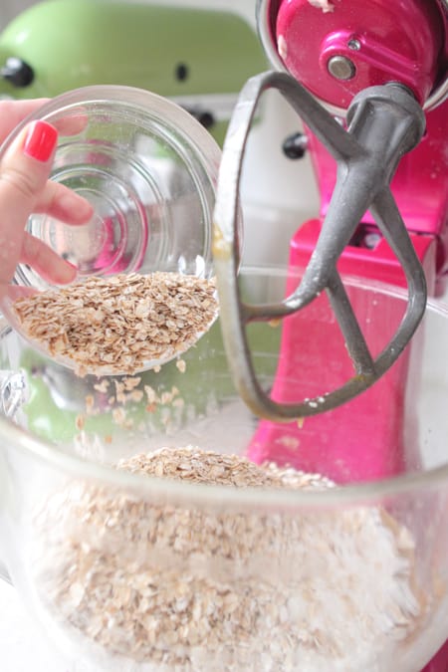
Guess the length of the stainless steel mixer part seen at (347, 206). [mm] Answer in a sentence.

The physical length of the stainless steel mixer part seen at (347, 206) comes to roughly 155 millimetres.

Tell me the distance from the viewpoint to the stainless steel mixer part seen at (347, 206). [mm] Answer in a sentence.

The camera's distance to the stainless steel mixer part seen at (347, 206) comes out to 523 millimetres.

